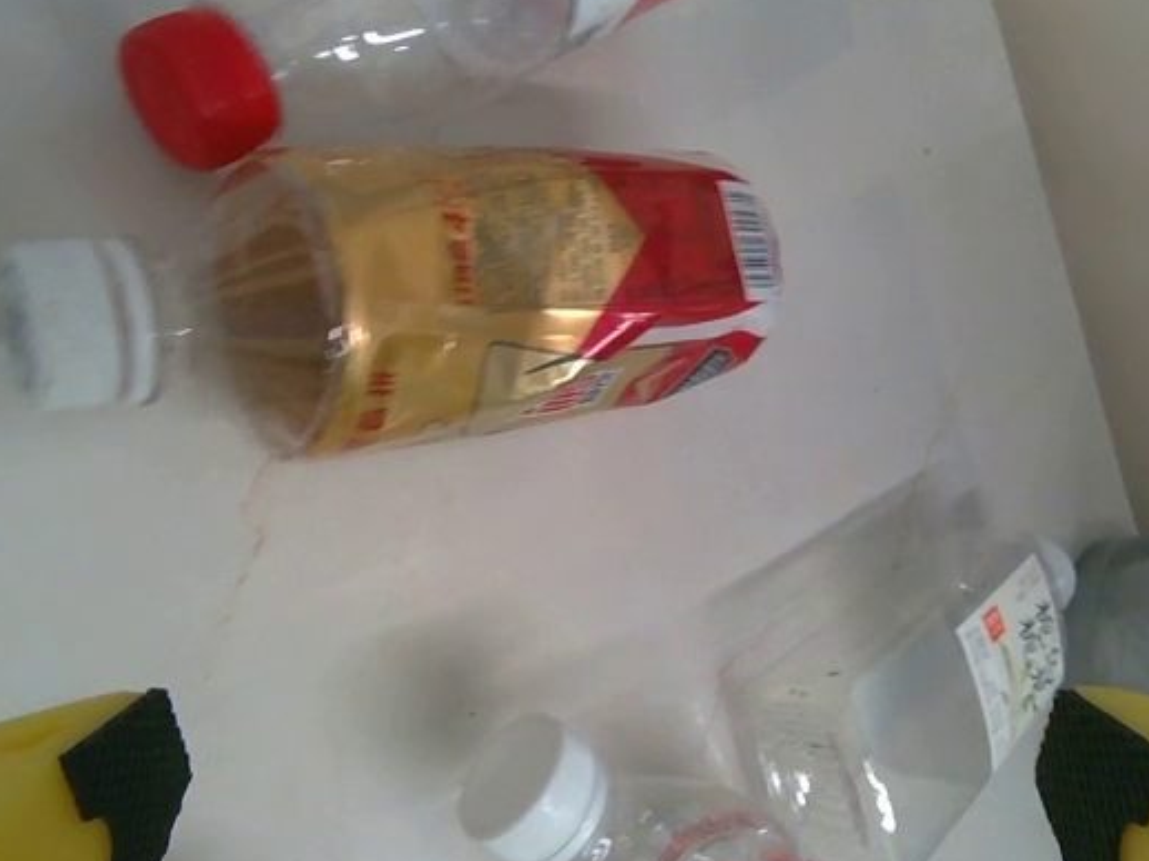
- how wide the white cap at x=537, y=782 is?
- 3.3 centimeters or so.
- How far off is the white cap at x=537, y=782 from whoever took this picture?
- Depth: 19.0 centimeters.
- Can you measure the white cap at x=537, y=782 to the white label at x=1012, y=637?
- Approximately 21.7 centimeters.
